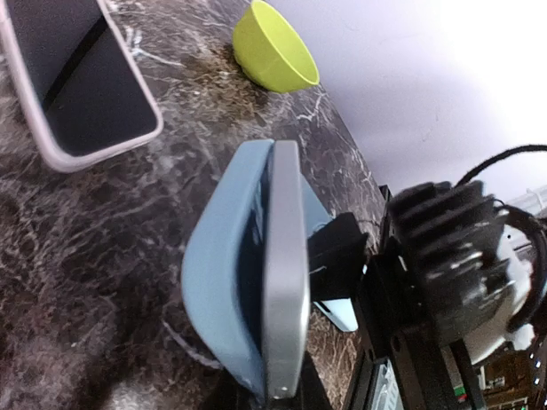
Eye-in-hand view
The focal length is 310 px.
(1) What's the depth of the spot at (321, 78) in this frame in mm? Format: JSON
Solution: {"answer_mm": 584}
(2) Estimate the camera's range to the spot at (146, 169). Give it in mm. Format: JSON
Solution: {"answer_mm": 159}
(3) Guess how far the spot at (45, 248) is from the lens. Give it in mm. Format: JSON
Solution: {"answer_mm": 101}
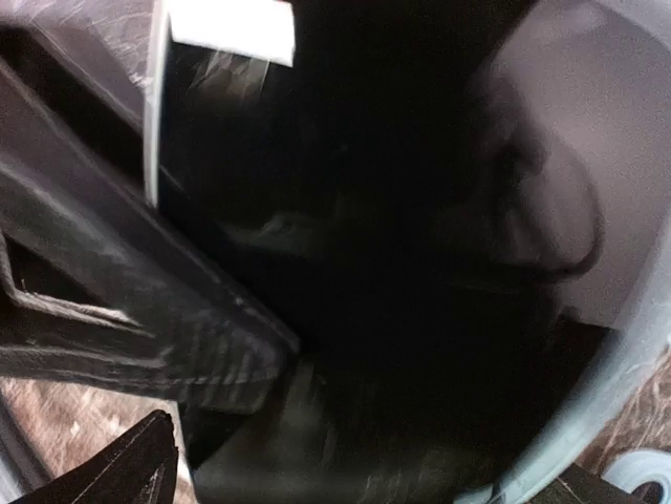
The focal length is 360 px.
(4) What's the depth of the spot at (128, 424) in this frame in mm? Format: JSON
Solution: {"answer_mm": 129}
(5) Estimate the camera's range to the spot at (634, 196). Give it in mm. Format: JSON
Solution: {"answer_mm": 95}
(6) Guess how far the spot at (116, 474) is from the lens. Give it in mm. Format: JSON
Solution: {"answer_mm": 63}
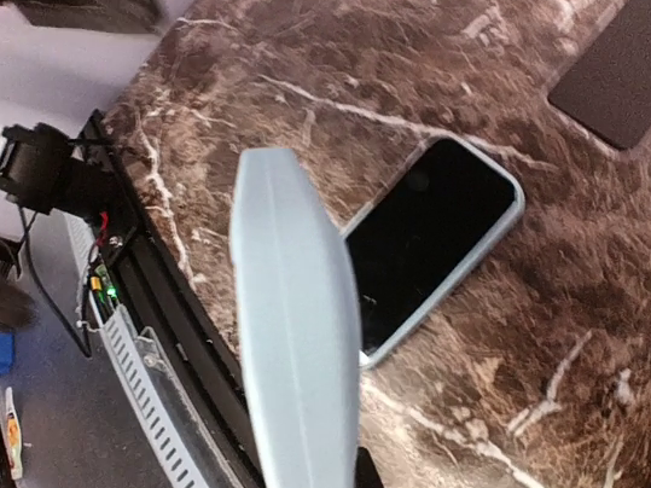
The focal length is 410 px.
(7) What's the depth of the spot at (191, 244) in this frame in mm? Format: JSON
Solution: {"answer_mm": 355}
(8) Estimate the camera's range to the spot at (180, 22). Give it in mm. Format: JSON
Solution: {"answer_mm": 507}
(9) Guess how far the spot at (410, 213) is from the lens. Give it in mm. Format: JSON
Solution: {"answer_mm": 248}
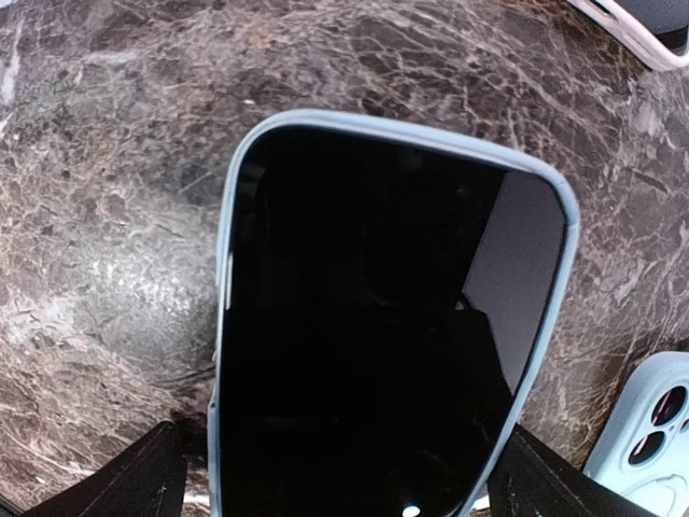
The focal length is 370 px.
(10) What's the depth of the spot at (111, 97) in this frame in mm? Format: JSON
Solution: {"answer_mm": 76}
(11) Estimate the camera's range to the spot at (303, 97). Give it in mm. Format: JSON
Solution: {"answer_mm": 77}
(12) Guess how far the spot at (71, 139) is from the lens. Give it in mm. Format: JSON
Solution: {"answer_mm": 78}
